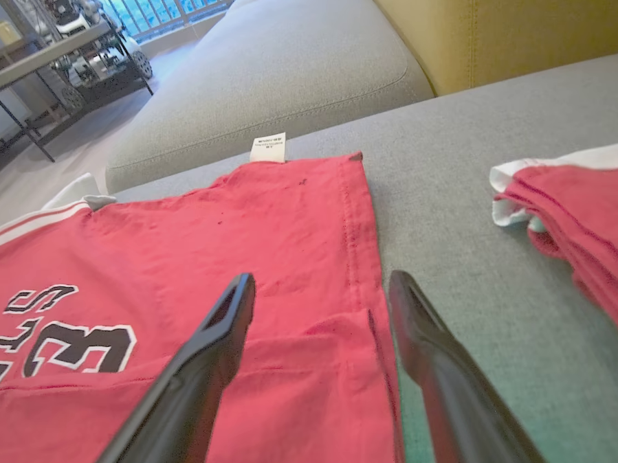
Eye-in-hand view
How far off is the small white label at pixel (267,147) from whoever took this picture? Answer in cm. 26
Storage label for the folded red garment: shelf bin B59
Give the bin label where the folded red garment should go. The folded red garment should go in shelf bin B59.
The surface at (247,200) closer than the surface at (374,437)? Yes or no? No.
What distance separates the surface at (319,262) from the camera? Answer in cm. 18
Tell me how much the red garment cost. Can't tell from the photo.
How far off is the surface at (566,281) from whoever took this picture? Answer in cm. 14
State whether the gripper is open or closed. The gripper is open.
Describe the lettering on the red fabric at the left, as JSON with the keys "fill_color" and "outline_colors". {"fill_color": "black", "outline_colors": ["white", "black"]}
